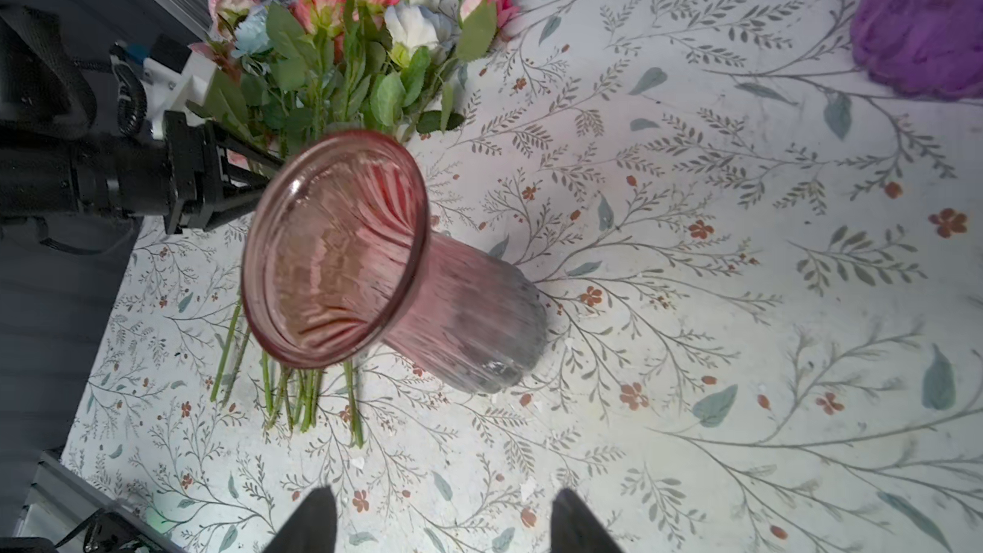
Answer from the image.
Reading the camera's view from left to right, is the gripper reached after the pink vase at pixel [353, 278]?
Answer:
Yes
To close the horizontal gap between the pink vase and the gripper by moving only the gripper, should it be shifted right or left?
Answer:
Left
Is it true that the white bloom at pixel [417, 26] is closer to the camera than the pink vase?
Answer:
No
Someone ordered these by distance from the lens, farthest first: the pink vase, then the white bloom. Is that wrong or correct?
Answer:
Wrong
